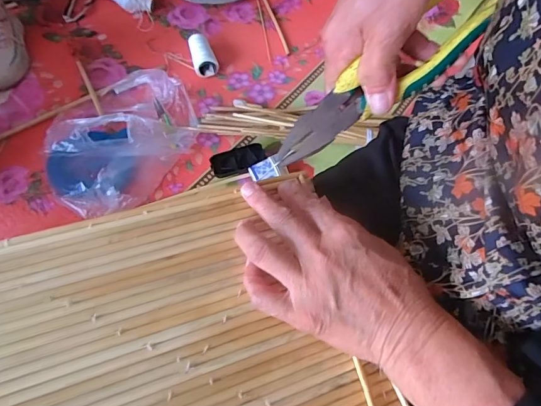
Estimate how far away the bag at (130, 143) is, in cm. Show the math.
Opposite edges: (53, 192), (190, 100)
True span ≈ 31.8 cm
Apparent span = √((190 - 53)² + (192 - 100)²) = 165 px
Focal length ≈ 390 px
Distance from the camera = focal length · true span / apparent span = 390 · 31.8 / 165 = 75.2 cm
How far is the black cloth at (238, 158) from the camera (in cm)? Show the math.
Opposite edges: (210, 168), (266, 155)
True span ≈ 11.5 cm
Apparent span = √((266 - 210)² + (168 - 155)²) = 57 px
Distance from the camera = focal length · true span / apparent span = 390 · 11.5 / 57 = 78.7 cm
